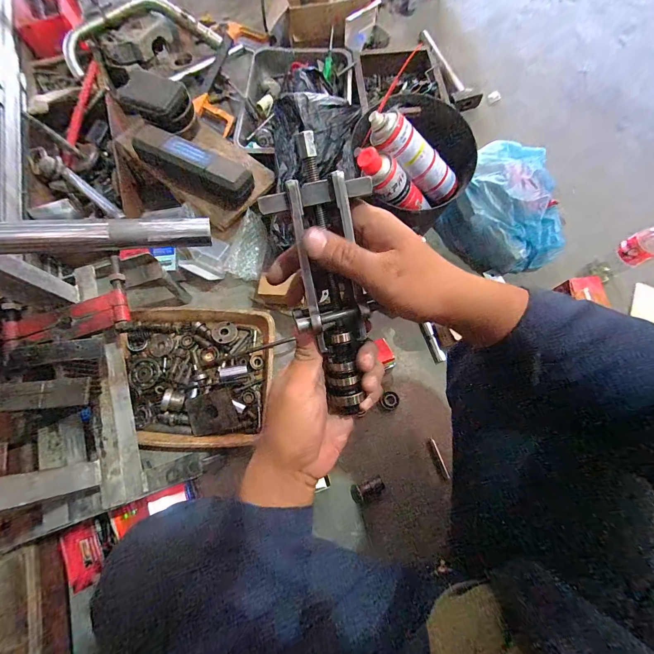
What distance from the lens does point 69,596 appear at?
0.565 m

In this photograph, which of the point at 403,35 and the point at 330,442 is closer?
the point at 330,442

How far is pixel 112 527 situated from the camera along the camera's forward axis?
23.22 inches

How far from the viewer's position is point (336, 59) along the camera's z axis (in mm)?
885

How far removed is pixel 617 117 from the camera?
937 mm

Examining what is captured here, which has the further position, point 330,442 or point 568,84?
point 568,84

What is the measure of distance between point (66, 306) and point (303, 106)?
584 millimetres

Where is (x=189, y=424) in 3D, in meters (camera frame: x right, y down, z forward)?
(-0.281, 0.200, 0.657)

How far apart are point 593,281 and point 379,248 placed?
743 millimetres

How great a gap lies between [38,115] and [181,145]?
433mm

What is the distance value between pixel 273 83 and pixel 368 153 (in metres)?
0.571

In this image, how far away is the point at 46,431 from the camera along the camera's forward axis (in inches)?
18.91

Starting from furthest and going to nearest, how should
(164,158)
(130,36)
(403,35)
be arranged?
(403,35), (130,36), (164,158)

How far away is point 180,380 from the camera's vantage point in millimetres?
689

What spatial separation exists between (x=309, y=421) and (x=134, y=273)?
524mm

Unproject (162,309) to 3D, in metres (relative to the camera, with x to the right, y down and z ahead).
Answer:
(-0.389, -0.041, 0.760)

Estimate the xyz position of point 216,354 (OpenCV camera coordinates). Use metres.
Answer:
(-0.244, 0.062, 0.711)

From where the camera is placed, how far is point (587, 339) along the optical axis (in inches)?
11.29

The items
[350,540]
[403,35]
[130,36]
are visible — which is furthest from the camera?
[403,35]

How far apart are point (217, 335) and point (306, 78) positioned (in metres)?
0.745

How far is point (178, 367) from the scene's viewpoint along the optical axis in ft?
2.319

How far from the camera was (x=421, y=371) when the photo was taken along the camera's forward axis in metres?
0.704
